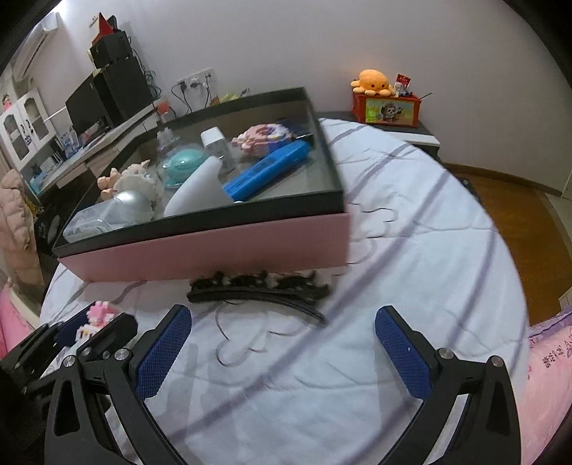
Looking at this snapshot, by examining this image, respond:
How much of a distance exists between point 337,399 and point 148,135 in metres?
0.395

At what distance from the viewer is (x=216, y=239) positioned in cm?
11.5

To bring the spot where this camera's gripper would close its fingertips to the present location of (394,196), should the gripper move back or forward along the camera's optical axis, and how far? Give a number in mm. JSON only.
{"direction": "forward", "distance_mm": 34}

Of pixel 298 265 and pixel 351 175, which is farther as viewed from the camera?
pixel 351 175

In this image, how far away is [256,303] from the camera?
0.132 meters

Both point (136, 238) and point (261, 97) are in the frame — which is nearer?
point (136, 238)

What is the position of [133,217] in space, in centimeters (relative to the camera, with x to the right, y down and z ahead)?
(-13.6, -2.6, 16.9)

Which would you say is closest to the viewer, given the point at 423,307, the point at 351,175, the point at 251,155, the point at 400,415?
the point at 400,415

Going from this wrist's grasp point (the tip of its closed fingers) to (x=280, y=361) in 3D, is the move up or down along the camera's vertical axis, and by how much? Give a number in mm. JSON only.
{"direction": "down", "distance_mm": 26}

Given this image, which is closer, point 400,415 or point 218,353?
point 400,415

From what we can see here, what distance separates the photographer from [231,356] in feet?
0.375

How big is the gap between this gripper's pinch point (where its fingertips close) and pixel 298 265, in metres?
0.026

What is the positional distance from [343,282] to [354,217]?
55mm

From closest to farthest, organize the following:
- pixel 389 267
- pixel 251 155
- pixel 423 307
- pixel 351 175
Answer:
pixel 423 307 < pixel 389 267 < pixel 351 175 < pixel 251 155

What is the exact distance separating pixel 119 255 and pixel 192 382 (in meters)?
0.101

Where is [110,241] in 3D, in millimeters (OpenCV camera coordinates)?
(-119, -3, 120)

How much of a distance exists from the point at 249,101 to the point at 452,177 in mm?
264

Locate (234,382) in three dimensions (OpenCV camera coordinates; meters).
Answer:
(-0.027, 0.076, 0.104)

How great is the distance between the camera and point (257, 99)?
0.811 feet

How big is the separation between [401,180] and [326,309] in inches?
5.40

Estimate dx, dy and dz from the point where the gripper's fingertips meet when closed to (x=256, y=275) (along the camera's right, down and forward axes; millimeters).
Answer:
(-17, -18, 6)

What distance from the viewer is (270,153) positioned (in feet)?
0.650

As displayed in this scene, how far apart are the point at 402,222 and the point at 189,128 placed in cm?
30.0

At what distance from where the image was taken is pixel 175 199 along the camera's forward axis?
5.13 inches

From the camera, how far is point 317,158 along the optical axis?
0.204 metres

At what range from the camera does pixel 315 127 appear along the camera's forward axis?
183 mm

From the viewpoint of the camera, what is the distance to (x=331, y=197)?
0.097 meters
